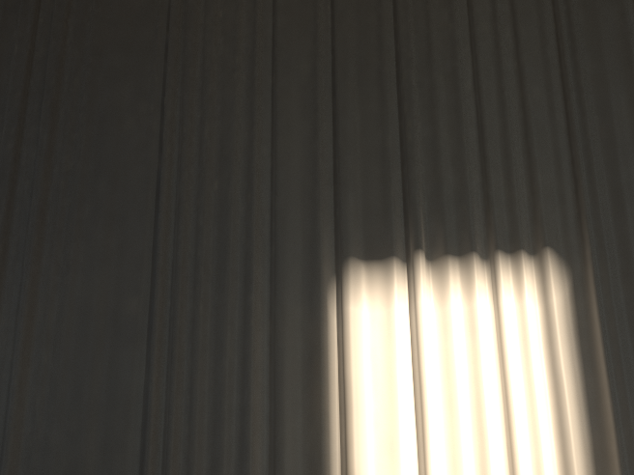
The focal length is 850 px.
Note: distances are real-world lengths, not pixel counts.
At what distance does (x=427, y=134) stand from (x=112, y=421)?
3600 millimetres

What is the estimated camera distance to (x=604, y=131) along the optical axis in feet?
24.3

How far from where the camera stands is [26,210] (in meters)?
7.62

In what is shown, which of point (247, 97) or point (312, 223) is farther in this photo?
point (247, 97)

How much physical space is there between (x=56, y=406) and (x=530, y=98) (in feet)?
15.5

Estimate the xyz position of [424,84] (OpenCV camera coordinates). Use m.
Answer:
(0.94, -1.31, 7.83)

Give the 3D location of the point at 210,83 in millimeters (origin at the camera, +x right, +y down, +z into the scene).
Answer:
(-962, -1356, 8001)

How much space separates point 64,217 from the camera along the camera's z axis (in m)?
7.53

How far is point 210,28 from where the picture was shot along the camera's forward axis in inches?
326

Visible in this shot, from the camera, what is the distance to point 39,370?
685 cm

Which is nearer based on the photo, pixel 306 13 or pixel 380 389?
pixel 380 389

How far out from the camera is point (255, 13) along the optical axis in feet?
27.3

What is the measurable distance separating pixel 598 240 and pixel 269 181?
2.79 meters

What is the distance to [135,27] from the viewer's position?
27.6ft

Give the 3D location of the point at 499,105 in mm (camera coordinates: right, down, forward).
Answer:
(1561, -1104, 7631)

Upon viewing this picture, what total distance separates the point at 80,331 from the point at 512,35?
15.0 ft

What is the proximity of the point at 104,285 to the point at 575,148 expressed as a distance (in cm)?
407

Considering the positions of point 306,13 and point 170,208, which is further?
point 306,13

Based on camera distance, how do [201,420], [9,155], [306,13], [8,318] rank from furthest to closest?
[306,13], [9,155], [8,318], [201,420]

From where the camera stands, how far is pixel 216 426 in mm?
6468

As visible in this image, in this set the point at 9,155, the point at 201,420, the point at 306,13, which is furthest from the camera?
the point at 306,13

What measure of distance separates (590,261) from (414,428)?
1.93 meters

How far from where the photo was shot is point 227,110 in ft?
25.8
